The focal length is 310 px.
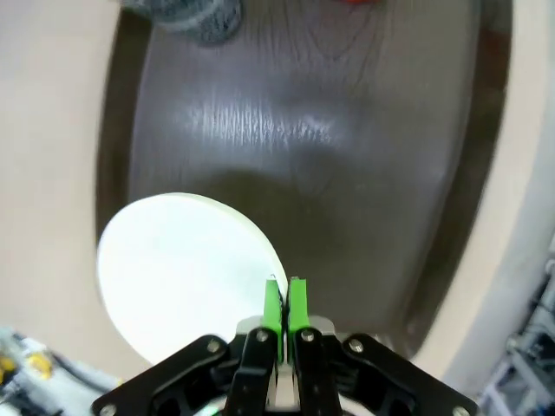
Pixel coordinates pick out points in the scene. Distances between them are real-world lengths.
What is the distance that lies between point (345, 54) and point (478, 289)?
243 millimetres

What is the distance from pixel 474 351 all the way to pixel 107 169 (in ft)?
6.222

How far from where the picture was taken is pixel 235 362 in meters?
0.096

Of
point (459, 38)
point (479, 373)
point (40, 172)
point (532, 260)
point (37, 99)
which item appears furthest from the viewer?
point (479, 373)

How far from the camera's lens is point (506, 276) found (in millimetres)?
1257

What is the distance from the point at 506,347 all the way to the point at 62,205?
2099 mm

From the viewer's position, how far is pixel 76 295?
10.59 inches

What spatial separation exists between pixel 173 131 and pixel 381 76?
15.5 cm

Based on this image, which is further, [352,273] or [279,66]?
[352,273]

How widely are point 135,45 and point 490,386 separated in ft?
7.765

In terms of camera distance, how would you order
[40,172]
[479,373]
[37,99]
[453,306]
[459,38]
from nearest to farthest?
[459,38], [37,99], [40,172], [453,306], [479,373]

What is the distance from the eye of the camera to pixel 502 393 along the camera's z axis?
1495mm

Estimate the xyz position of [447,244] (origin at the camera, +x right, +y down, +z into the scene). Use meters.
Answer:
(0.134, 0.024, 0.225)

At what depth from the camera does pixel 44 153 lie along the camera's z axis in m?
0.225

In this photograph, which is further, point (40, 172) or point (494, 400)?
point (494, 400)

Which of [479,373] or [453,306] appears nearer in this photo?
[453,306]

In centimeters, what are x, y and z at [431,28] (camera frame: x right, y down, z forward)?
(11.3, -13.7, 18.4)

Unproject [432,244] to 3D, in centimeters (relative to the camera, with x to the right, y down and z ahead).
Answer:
(12.6, 2.5, 23.6)

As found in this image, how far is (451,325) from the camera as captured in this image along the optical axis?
0.267 metres

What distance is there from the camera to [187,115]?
21.2 centimetres

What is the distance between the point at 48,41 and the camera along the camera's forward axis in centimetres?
19.3

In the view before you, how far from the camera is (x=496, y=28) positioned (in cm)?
16.9

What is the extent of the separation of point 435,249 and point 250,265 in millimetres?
168
